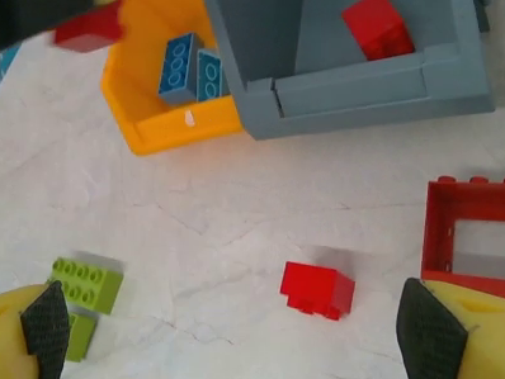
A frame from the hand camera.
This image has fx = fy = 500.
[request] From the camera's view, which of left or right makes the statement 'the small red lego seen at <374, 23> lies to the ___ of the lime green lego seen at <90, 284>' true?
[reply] Right
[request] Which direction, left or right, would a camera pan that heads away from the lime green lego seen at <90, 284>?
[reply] Right
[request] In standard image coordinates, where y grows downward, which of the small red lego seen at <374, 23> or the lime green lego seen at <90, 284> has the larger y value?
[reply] The lime green lego
